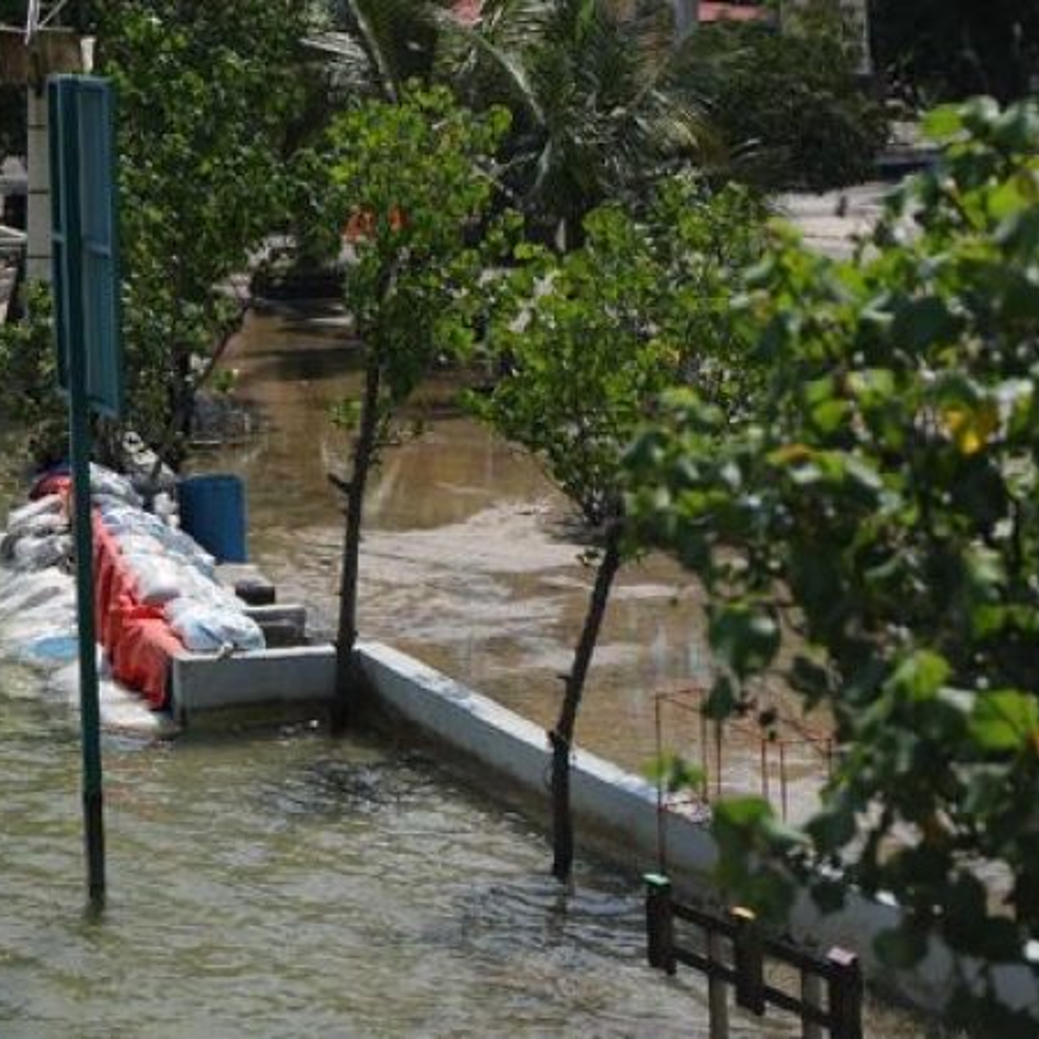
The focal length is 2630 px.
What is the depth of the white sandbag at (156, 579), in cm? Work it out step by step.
Edge pixels: (130, 574), (181, 574)
Physical size ≈ 31.4 cm
Size in the image = 181 − 130 = 51 px
Distance = focal length × physical size / size in the image = 2630 × 31.4 / 51 = 1619.3 cm
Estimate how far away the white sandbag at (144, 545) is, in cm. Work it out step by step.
Edge pixels: (119, 544), (163, 545)
Physical size ≈ 28.3 cm
Size in the image = √((163 − 119)² + (545 − 544)²) = 44 px
Distance = focal length × physical size / size in the image = 2630 × 28.3 / 44 = 1691.6 cm
